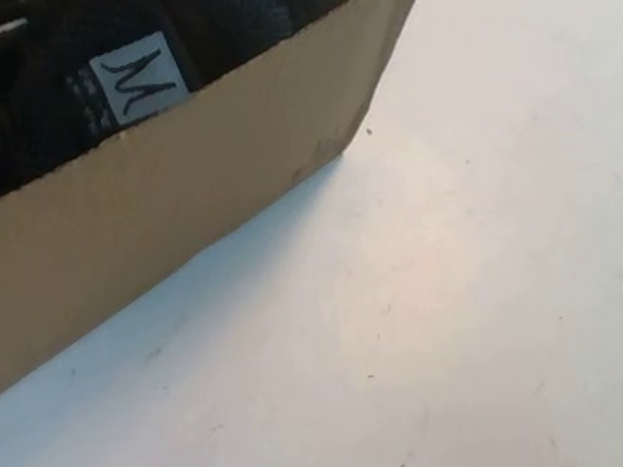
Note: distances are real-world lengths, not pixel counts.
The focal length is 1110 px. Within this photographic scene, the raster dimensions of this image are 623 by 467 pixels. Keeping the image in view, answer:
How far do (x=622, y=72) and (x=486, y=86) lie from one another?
3.71 inches

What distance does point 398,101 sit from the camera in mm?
576

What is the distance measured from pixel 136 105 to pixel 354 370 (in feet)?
0.465

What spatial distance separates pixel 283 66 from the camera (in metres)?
0.399

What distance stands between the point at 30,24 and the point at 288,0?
0.131m

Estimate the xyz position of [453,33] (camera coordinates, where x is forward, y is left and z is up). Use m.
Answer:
(0.625, -0.079, 0.111)

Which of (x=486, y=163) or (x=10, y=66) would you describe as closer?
(x=10, y=66)

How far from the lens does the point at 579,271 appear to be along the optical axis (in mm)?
534

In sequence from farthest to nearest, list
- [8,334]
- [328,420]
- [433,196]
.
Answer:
[433,196] > [328,420] > [8,334]

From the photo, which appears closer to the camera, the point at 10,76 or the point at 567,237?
the point at 10,76

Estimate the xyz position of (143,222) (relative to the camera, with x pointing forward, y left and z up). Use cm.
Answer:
(40.1, 6.0, 0.4)

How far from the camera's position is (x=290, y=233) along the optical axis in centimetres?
50.0

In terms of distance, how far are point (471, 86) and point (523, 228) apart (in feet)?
0.318

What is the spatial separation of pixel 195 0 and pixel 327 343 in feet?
0.519

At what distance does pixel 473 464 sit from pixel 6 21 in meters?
0.251

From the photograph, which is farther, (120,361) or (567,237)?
(567,237)

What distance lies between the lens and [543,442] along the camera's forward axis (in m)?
0.463

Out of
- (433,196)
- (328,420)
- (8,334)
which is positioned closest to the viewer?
(8,334)

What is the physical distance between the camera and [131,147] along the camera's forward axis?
35.1cm

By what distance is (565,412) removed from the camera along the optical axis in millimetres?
477

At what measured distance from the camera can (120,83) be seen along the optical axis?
1.349 ft

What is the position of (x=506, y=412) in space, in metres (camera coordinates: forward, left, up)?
(0.468, -0.082, -0.076)

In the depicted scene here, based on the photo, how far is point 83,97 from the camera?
1.341 feet
